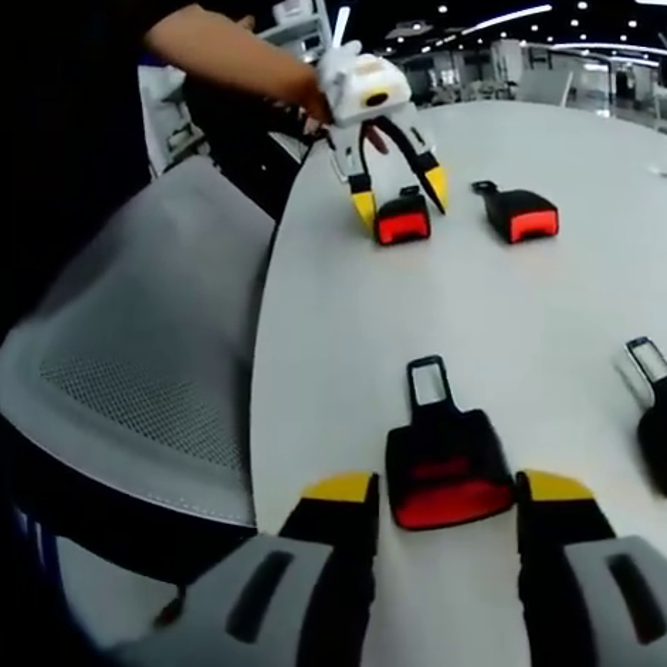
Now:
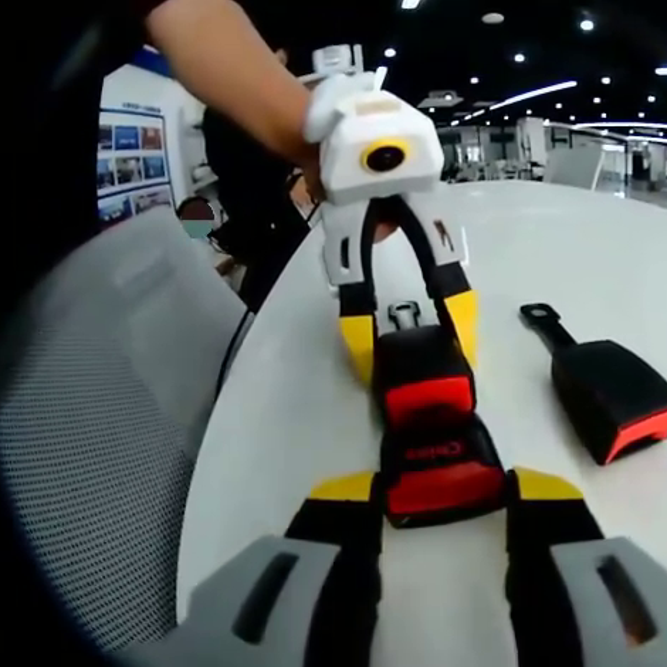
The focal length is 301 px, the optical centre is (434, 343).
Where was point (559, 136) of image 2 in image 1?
[538, 56]
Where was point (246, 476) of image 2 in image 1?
[304, 291]
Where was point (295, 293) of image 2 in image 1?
[309, 203]
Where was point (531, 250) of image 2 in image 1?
[489, 153]
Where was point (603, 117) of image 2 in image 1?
[583, 38]
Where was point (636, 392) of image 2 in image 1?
[529, 207]
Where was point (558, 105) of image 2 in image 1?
[534, 27]
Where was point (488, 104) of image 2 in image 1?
[460, 29]
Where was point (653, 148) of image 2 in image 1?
[637, 69]
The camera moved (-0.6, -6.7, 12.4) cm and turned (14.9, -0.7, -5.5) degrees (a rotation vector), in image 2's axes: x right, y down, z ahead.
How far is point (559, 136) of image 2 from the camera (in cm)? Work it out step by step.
Same point in image 1: (538, 56)
Lens distortion: too large to triangulate
Estimated depth ~ 462.7 cm
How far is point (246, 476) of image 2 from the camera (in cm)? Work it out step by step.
Same point in image 1: (304, 291)
Lens distortion: too large to triangulate
Estimated depth ~ 13.3 cm
